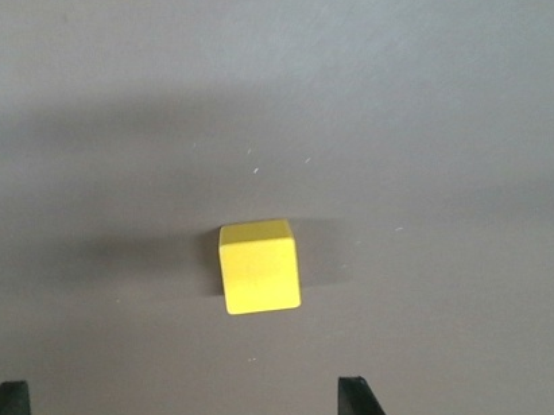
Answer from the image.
- Find the block and give the pixel. Answer 'n/a' if you can't see it.
- (259, 267)
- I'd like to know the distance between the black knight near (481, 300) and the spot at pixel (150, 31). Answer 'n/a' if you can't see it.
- n/a
- is the camera less than 0.2 m away from the spot at pixel (214, 100)
- nope
- Camera-to-spot at pixel (212, 411) range?
- roughly 0.433 m
